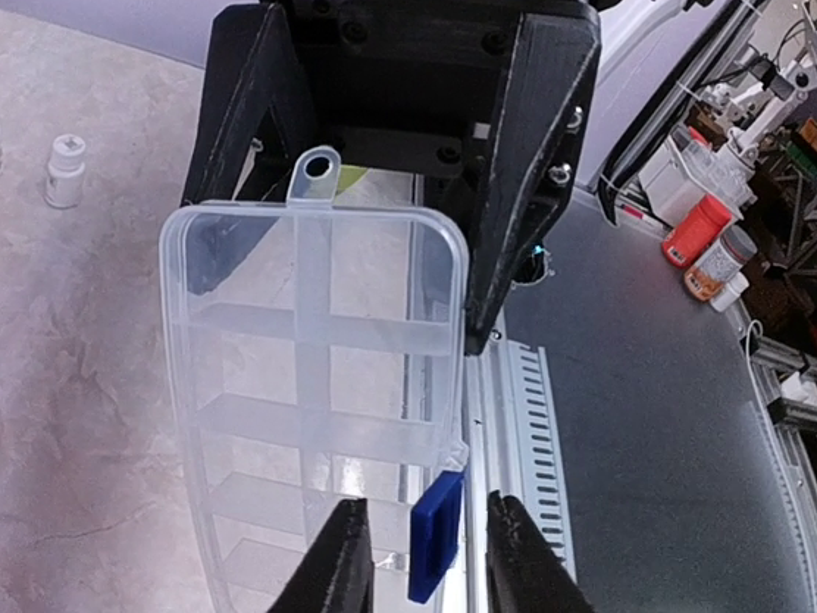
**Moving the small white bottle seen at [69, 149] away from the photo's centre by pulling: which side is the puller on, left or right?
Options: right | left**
left

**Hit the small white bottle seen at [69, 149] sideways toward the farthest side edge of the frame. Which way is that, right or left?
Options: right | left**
right

